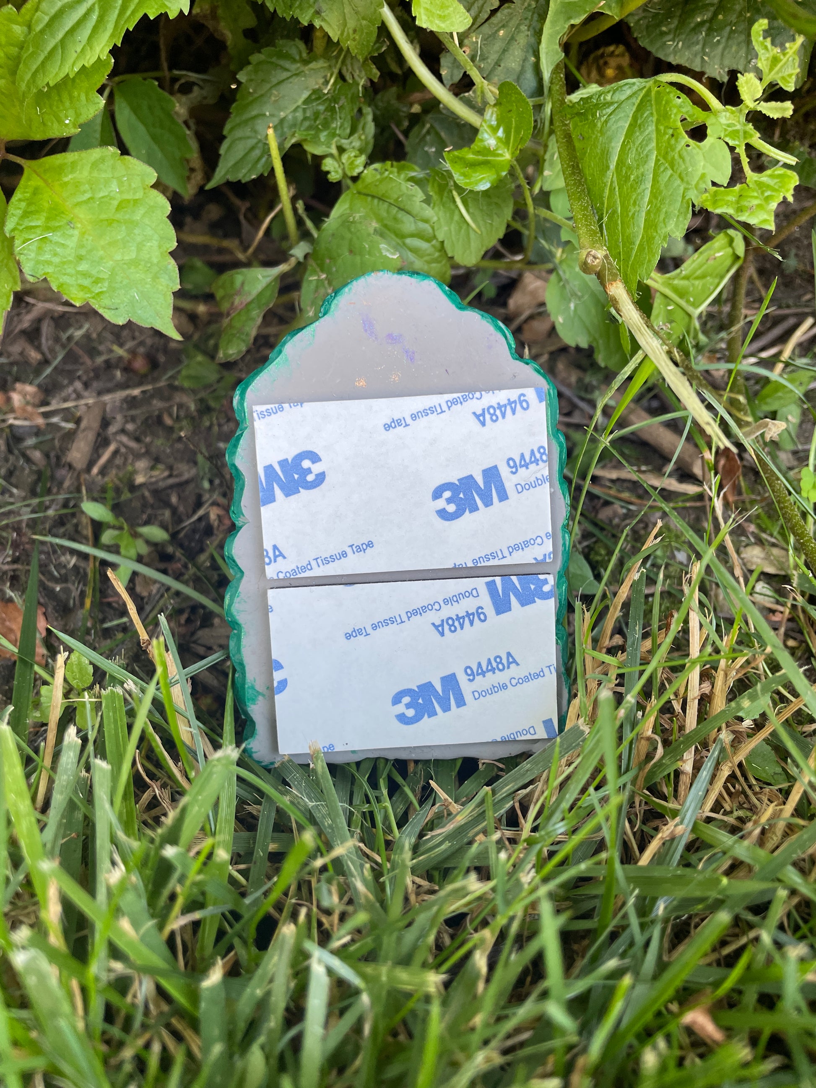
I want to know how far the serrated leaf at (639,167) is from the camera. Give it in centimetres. 19.7
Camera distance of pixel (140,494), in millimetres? 267
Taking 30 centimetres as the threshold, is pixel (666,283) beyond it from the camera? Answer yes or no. no
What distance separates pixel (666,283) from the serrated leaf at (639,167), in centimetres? 4.8
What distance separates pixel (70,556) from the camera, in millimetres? 259
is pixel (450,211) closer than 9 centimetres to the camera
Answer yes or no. no
